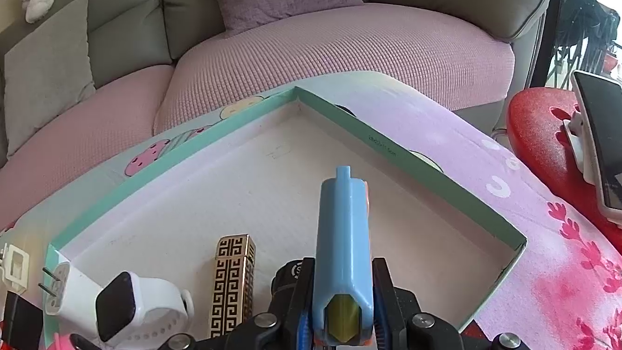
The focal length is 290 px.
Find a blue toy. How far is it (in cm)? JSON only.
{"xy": [342, 249], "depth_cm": 9.3}
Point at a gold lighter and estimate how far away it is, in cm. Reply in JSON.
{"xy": [233, 282], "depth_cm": 14.2}
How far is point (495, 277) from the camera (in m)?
0.14
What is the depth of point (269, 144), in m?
0.24
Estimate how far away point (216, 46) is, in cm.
57.2
